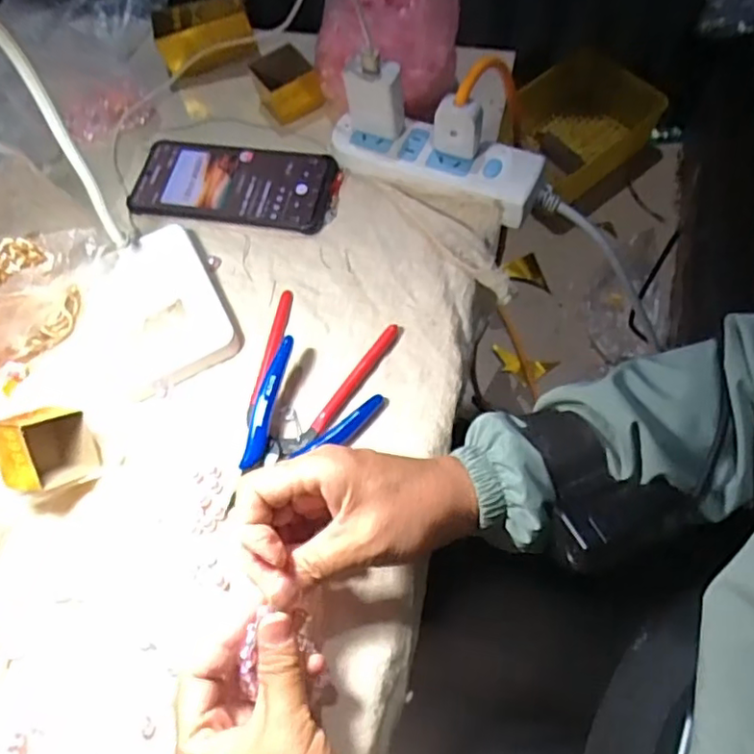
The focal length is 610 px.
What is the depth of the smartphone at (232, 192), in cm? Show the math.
Opposite edges: (138, 176), (333, 198)
Real size across the line of sight ~ 16.0 cm
Size in the image = sqrt((333 - 138)**2 + (198 - 176)**2) = 196 px
Depth = focal length * real size / size in the image = 610 * 16.0 / 196 = 49.8 cm
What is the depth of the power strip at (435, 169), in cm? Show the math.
Opposite edges: (336, 122), (535, 195)
Real size across the line of sight ~ 16.6 cm
Size in the image = sqrt((535 - 336)**2 + (195 - 122)**2) = 212 px
Depth = focal length * real size / size in the image = 610 * 16.6 / 212 = 47.8 cm
